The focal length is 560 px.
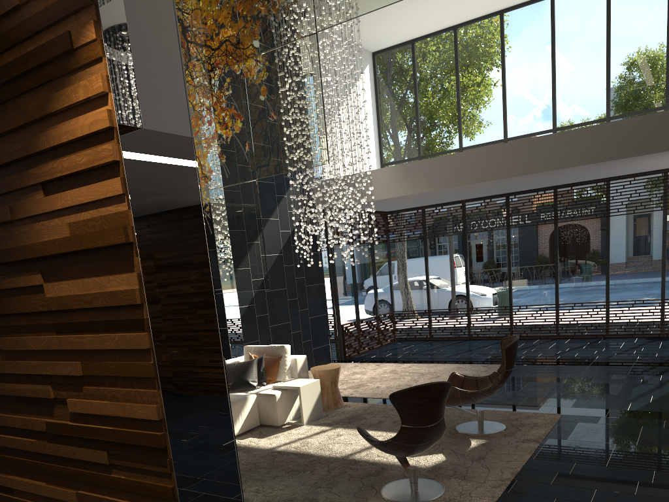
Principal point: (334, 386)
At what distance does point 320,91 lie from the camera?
2620mm

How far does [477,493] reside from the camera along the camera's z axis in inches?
164

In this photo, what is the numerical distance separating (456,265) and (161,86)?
408 inches

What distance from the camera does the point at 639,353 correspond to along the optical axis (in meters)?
8.70

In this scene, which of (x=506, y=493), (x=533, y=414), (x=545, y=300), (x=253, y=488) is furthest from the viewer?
(x=545, y=300)

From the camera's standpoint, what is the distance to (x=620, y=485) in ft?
13.4

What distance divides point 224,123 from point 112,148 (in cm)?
147

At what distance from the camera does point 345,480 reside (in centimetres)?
468

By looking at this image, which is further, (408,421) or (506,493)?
(506,493)

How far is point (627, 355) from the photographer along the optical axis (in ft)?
28.4

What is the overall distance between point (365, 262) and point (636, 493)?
8396 millimetres

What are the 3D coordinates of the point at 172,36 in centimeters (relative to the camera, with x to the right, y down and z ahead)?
(-52, -113, 182)

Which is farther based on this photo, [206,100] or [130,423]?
[206,100]

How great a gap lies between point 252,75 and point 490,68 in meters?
9.33

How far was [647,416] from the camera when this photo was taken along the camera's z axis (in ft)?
18.4

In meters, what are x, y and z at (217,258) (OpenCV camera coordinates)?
(-0.66, -0.72, 3.19)

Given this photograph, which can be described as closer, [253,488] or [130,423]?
[130,423]

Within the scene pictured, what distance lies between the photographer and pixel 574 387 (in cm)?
700

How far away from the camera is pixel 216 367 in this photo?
203 centimetres

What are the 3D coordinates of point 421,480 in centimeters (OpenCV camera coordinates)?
(69, 75, 449)

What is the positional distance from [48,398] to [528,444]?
4.12 metres

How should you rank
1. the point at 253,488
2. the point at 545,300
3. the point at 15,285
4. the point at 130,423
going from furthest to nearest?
the point at 545,300, the point at 253,488, the point at 15,285, the point at 130,423

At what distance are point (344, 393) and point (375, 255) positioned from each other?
495cm
